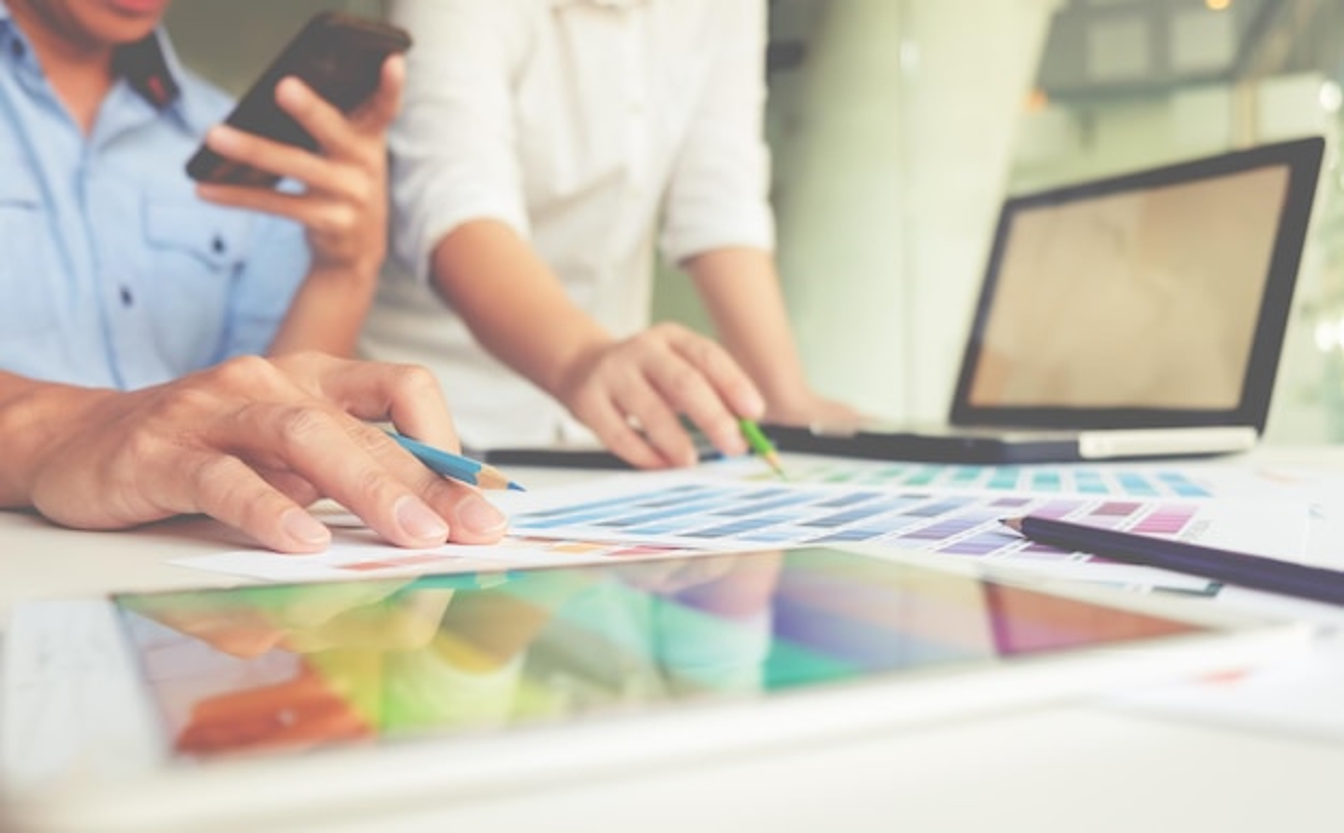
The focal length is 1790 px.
[request] Tell me the actual length of the black smartphone. No need to be exact.
[reply] 120 mm or so.
[request] which of the printed color palette seen at 842,516 and the laptop does the camera see from farther away
[reply] I think the laptop.
[request] Determine the length of the laptop. No need to be exact.
[reply] My estimate is 308 mm.
[request] depth from camera for the black smartphone
No need to be exact.
[reply] Its depth is about 866 mm.
